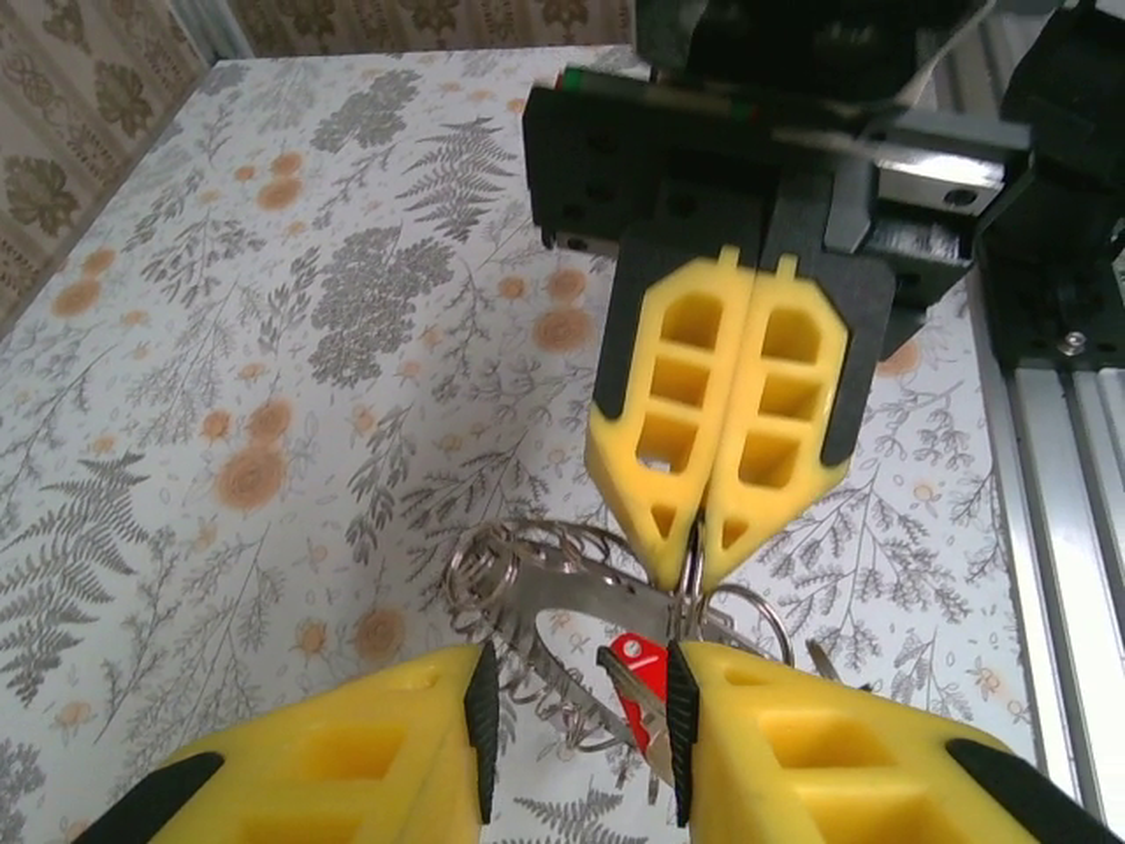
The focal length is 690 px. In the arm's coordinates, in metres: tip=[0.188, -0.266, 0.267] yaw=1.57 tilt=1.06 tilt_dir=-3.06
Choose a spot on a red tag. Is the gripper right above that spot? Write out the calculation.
Red tag: at (644, 676)
Going straight down, the gripper lands at: (668, 824)
Offset right in the picture ≈ 0.005 m, ignoring height (the point only appears left of the landing spot because of the viewpoint)
Offset up in the picture ≈ 0.013 m
Picture right, in the arm's axes = (cos(yaw), sin(yaw)) = (cos(1.57), sin(1.57)) = (0.001, 1.000)
Picture up, in the arm's axes = (-sin(yaw), cos(yaw)) = (-1.000, 0.001)
Move = offset right * picture right + offset up * picture up = 0.005 * (0.001, 1.000) + 0.013 * (-1.000, 0.001) = (-0.013, 0.005) m
New position = tip + move = (0.188, -0.266) + (-0.013, 0.005) = (0.175, -0.261) m
Length of the move = sqrt((-0.013)^2 + 0.005^2) = 0.014 m
Lined up (within 0.02 m)? 0.014 < 0.02, so yes
